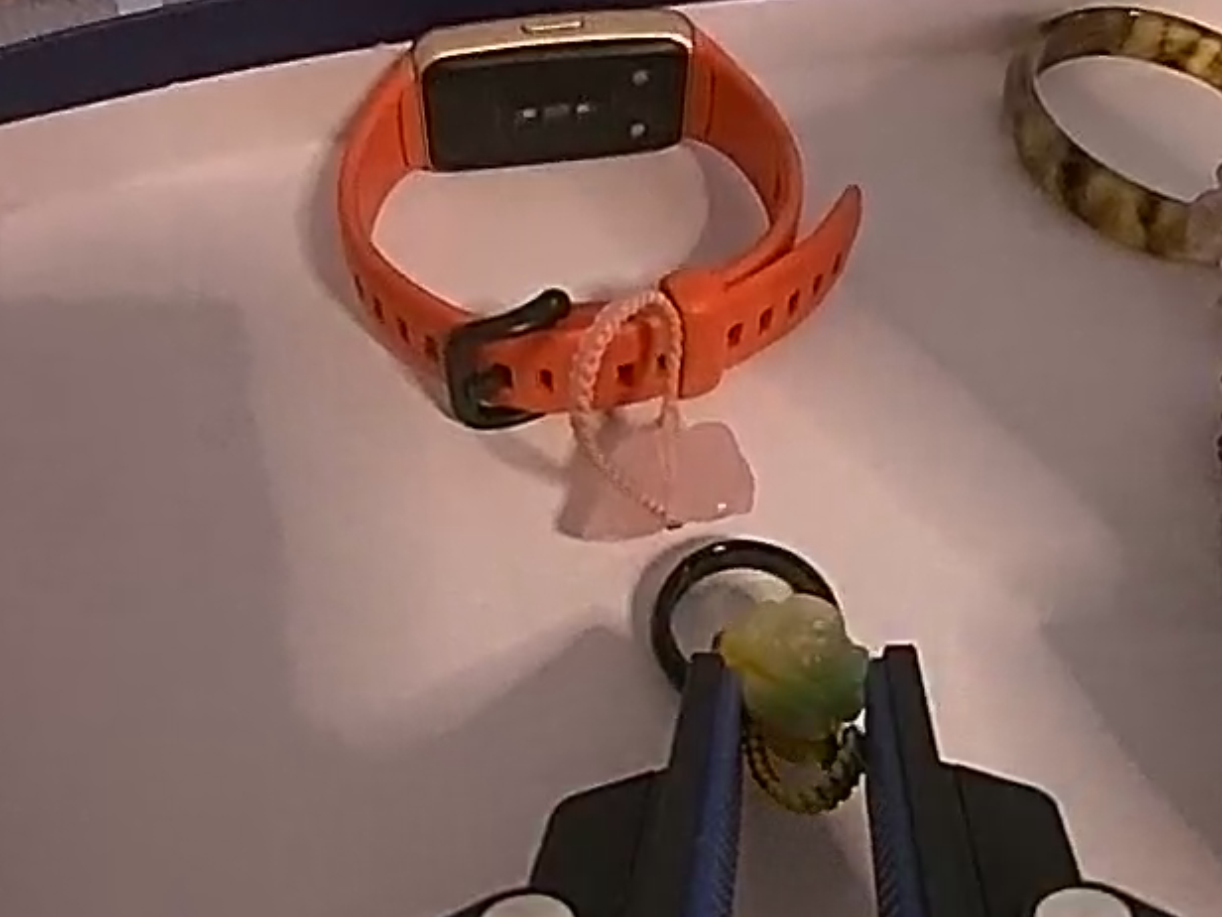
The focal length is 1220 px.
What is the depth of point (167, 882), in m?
0.113
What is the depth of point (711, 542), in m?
0.150
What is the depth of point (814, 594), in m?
0.145
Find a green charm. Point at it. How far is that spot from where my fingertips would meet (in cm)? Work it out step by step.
Where the fingertips would meet: pixel (790, 698), depth ≈ 13.1 cm
Green charm: pixel (786, 665), depth ≈ 12.4 cm
Forward = object depth − fingertip depth = 12.4 − 13.1 = -0.7 cm
Right of the fingertips ≈ 0.0 cm
Down from the fingertips ≈ -0.5 cm
Total distance = √(forward² + right² + down²) = √((-0.7)² + 0.0² + (-0.5)²) = 0.9 cm
